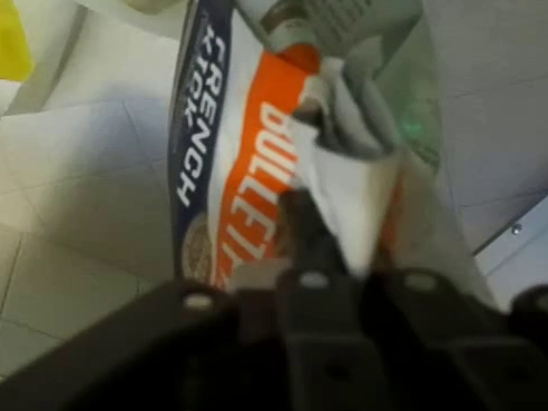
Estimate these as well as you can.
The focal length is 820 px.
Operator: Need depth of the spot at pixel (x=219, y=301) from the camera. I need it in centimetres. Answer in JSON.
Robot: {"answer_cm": 12.2}
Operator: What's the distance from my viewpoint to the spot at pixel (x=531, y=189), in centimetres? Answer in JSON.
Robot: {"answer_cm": 65.4}
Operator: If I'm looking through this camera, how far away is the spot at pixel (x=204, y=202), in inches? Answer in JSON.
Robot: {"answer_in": 7.8}
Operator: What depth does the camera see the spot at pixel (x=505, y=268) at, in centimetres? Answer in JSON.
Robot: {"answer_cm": 64.5}
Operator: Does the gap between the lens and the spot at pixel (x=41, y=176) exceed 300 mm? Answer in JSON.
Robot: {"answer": true}
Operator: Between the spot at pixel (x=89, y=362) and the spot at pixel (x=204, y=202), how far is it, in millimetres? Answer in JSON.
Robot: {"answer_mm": 96}
